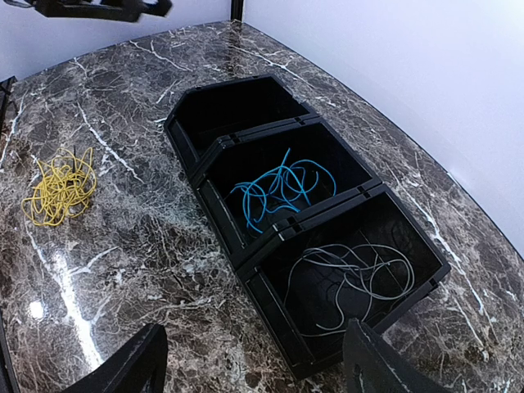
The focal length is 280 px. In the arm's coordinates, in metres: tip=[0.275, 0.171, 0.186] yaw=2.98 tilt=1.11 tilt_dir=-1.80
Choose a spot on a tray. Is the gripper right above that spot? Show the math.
Tray: pixel (274, 315)
Spot straight below the gripper: (233, 365)
Offset right in the picture: about 0.035 m
Offset up in the picture: about 0.042 m
Picture right, in the arm's axes = (cos(yaw), sin(yaw)) = (cos(2.98), sin(2.98)) = (-0.987, 0.161)
Picture up, in the arm's axes = (-sin(yaw), cos(yaw)) = (-0.161, -0.987)
Move = offset right * picture right + offset up * picture up = 0.035 * (-0.987, 0.161) + 0.042 * (-0.161, -0.987) = (-0.041, -0.036) m
New position = tip + move = (0.275, 0.171) + (-0.041, -0.036) = (0.234, 0.135) m
Length of the move = sqrt((-0.041)^2 + (-0.036)^2) = 0.055 m
Lined up (within 0.02 m)? 0.055 >= 0.02, so no
